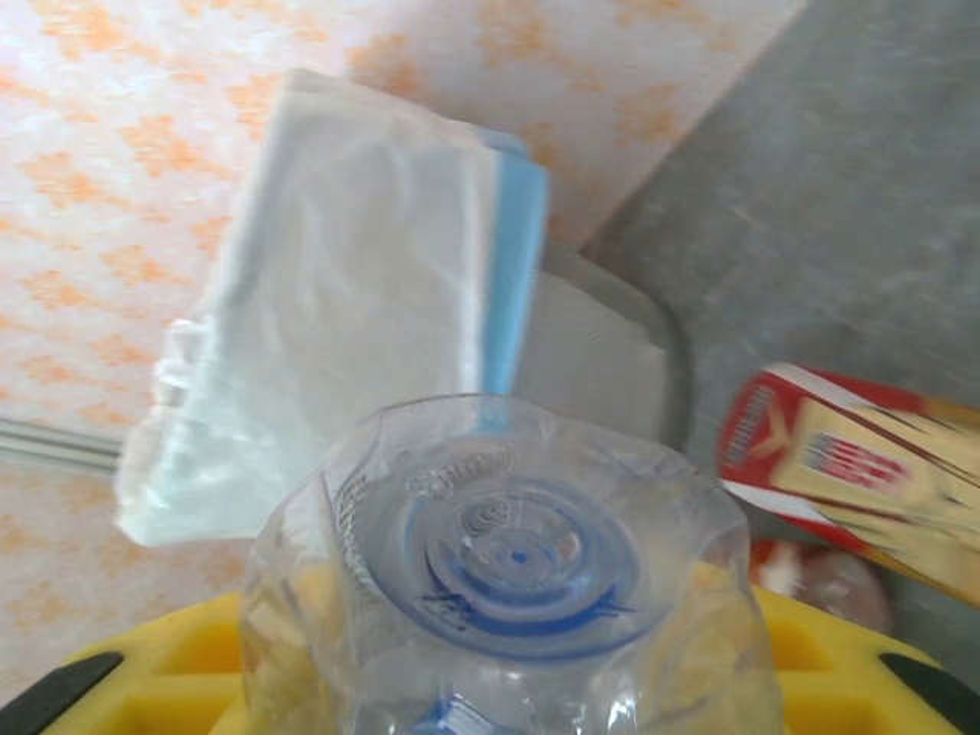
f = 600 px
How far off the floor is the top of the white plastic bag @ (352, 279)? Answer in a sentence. Measured up from the floor, the highest point of the white plastic bag @ (352, 279) is at 11.2 inches.
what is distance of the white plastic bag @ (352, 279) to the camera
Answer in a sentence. In this image, the depth of the white plastic bag @ (352, 279) is roughly 9.7 inches.
